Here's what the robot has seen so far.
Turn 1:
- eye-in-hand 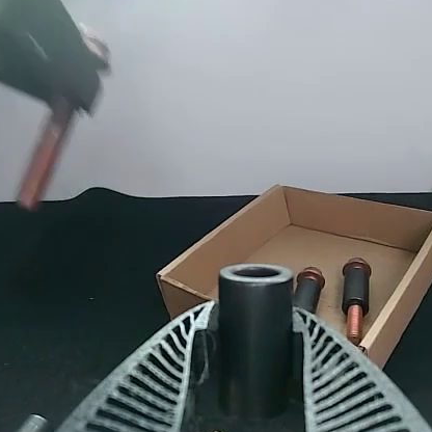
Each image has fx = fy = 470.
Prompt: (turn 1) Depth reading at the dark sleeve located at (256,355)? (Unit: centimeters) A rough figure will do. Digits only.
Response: 12

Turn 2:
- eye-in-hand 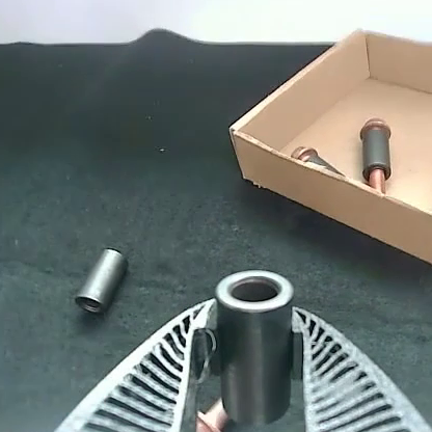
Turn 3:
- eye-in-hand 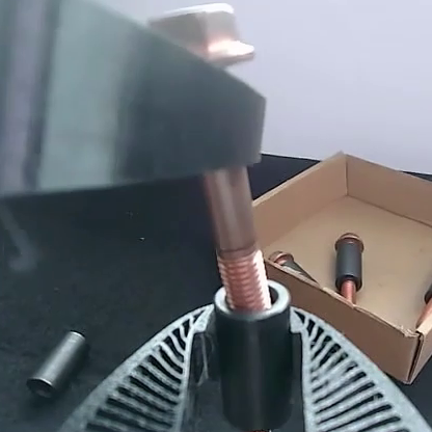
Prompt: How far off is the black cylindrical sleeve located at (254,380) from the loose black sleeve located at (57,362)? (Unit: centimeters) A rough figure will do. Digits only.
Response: 22

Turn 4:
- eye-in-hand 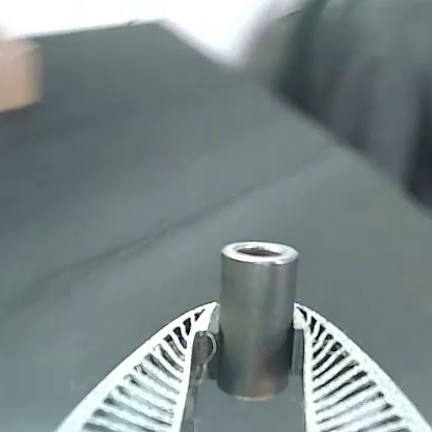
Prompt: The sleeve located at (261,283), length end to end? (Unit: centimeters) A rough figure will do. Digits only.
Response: 4

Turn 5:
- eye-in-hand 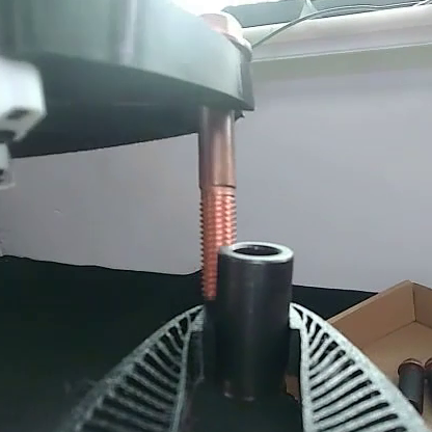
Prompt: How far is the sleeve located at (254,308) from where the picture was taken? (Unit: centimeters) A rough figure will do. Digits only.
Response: 12

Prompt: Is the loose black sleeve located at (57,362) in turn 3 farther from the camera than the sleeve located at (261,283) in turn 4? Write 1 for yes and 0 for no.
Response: 1

